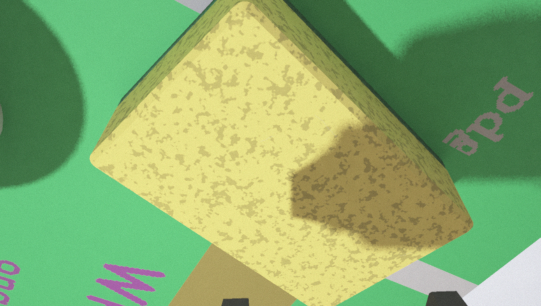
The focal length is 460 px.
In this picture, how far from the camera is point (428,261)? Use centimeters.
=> ~23.1 cm
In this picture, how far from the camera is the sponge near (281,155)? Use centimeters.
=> ~14.3 cm
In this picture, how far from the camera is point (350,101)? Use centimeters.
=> ~13.3 cm
